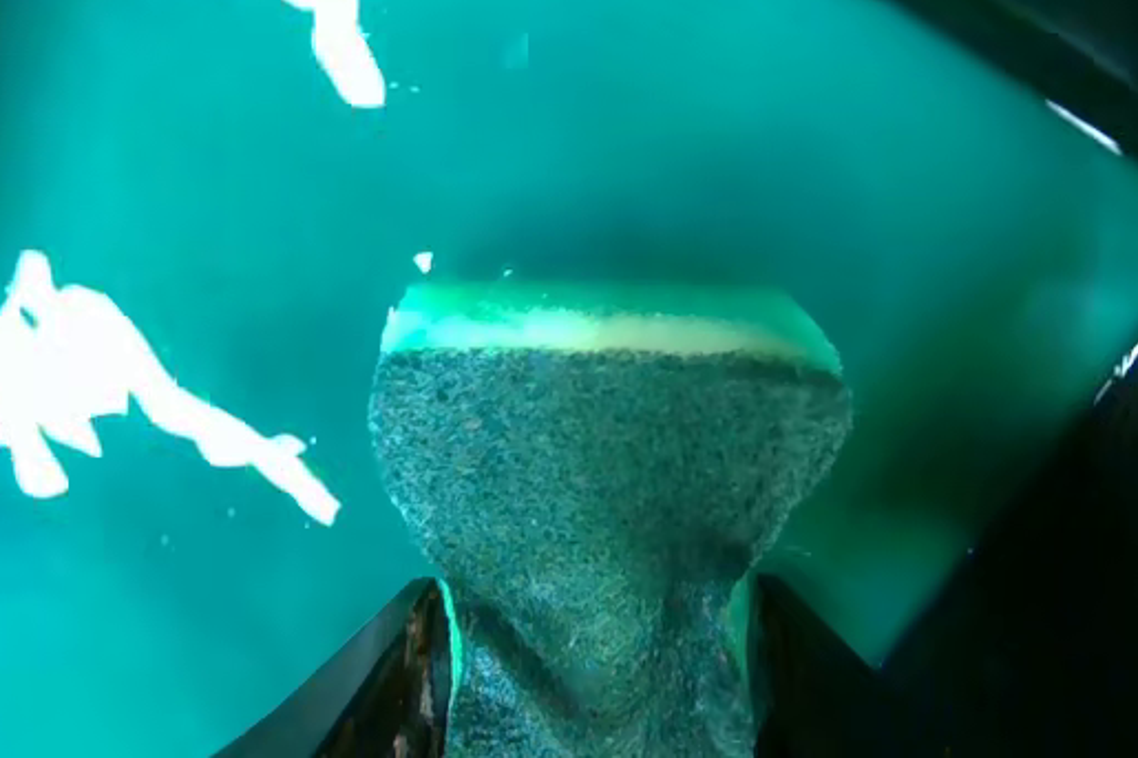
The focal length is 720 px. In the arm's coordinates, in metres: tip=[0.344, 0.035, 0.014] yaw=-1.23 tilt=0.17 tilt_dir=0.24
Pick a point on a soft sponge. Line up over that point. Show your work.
Soft sponge: pixel (613, 471)
Spot straight below the gripper: (594, 615)
Gap right in the image ≈ 0.002 m
Gap up in the image ≈ 0.024 m
Image right, in the arm's axes = (cos(yaw), sin(yaw)) = (cos(-1.23), sin(-1.23)) = (0.334, -0.942)
Image up, in the arm's axes = (-sin(yaw), cos(yaw)) = (0.942, 0.334)
Move = gap right × image right + gap up × image up = 0.002 × (0.334, -0.942) + 0.024 × (0.942, 0.334) = (0.023, 0.006) m
New position = tip + move = (0.344, 0.035) + (0.023, 0.006) = (0.367, 0.041) m
Distance to move = √(0.023² + 0.006²) = 0.024 m
Already lined up (within 0.02 m)? 0.024 ≥ 0.02, so no
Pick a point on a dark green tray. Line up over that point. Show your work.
Dark green tray: pixel (820, 142)
Spot straight below the gripper: (594, 615)
Gap right in the image ≈ 0.031 m
Gap up in the image ≈ 0.060 m
Image right, in the arm's axes = (cos(yaw), sin(yaw)) = (cos(-1.23), sin(-1.23)) = (0.334, -0.942)
Image up, in the arm's axes = (-sin(yaw), cos(yaw)) = (0.942, 0.334)
Move = gap right × image right + gap up × image up = 0.031 × (0.334, -0.942) + 0.060 × (0.942, 0.334) = (0.067, -0.009) m
New position = tip + move = (0.344, 0.035) + (0.067, -0.009) = (0.411, 0.026) m
Distance to move = √(0.067² + (-0.009)²) = 0.068 m
Already lined up (within 0.02 m)? 0.068 ≥ 0.02, so no
